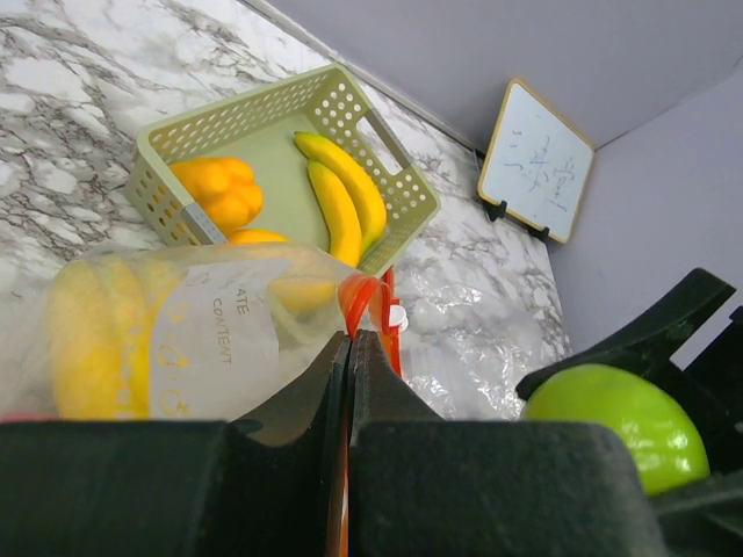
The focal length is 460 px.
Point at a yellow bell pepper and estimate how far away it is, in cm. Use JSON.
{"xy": [221, 182], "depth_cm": 34.9}
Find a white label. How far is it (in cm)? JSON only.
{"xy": [215, 342], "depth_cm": 15.7}
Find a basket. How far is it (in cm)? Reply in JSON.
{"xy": [251, 127], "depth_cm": 48.3}
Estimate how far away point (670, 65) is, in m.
0.76
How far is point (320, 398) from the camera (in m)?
0.09
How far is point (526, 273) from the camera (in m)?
0.83
